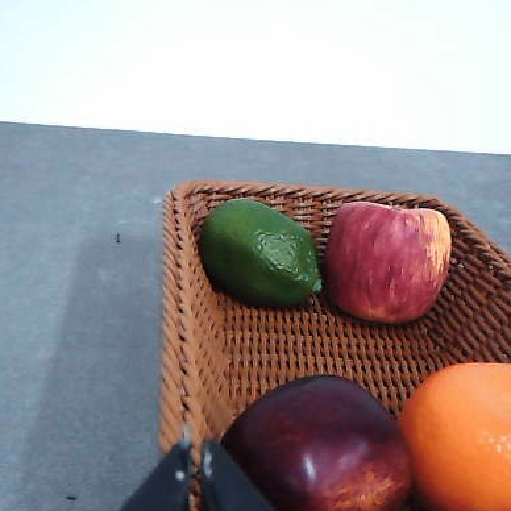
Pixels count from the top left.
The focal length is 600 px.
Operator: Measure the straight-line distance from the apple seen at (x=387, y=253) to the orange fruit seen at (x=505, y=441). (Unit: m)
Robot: A straight line from the apple seen at (x=387, y=253) to the orange fruit seen at (x=505, y=441) would be 0.144 meters long.
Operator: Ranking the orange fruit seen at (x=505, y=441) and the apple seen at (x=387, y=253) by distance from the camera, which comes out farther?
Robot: Between the orange fruit seen at (x=505, y=441) and the apple seen at (x=387, y=253), the greater distance from the camera belongs to the apple.
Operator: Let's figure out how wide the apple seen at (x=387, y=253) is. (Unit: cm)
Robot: The apple seen at (x=387, y=253) has a width of 6.8 centimeters.
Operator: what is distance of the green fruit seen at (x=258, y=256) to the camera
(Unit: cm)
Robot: Relative to the camera, the green fruit seen at (x=258, y=256) sits at a depth of 34.9 centimeters.
